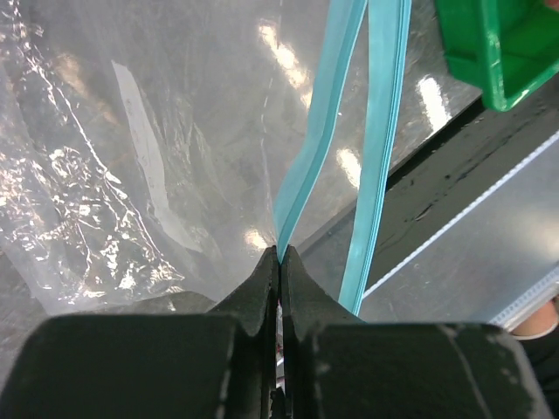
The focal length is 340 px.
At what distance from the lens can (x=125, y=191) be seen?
0.254m

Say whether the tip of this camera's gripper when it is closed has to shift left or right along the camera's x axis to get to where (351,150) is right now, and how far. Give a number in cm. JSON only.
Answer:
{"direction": "right", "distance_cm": 6.4}

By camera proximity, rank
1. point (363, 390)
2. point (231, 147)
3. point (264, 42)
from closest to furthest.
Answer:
point (363, 390) → point (264, 42) → point (231, 147)

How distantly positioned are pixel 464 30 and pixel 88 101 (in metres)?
0.270

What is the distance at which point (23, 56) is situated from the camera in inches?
7.56

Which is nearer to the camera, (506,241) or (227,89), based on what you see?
(227,89)

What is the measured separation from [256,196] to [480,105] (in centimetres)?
25.7

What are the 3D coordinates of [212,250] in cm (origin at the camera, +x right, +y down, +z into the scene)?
(-6.5, 3.6, 31.2)

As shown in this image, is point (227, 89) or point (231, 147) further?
point (231, 147)

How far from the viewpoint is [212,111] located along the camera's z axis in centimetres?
24.9

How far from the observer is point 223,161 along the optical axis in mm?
273

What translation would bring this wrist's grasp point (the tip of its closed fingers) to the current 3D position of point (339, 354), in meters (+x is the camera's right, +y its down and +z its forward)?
(0.007, -0.005, -0.118)

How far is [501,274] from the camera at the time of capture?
0.565 m

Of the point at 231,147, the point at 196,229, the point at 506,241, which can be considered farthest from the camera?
the point at 506,241

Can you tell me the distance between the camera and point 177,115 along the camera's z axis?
241 millimetres

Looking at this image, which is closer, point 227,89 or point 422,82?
point 227,89

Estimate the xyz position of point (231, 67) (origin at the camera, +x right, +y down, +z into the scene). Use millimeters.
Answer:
(-37, -101, 239)

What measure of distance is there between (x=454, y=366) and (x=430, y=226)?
42.1 cm

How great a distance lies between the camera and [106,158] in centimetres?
23.7

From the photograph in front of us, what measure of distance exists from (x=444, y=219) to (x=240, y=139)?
11.30 inches

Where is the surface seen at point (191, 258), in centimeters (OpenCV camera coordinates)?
(-8.3, 4.3, 30.8)

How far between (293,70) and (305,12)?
0.128ft

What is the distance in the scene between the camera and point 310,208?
33.3 centimetres

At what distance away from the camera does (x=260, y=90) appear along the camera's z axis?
256 millimetres

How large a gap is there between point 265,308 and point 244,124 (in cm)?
20.3

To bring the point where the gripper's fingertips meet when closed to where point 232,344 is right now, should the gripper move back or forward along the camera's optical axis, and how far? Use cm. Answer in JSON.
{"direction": "back", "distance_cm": 11.5}

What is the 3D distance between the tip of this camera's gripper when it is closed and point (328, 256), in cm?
23.5
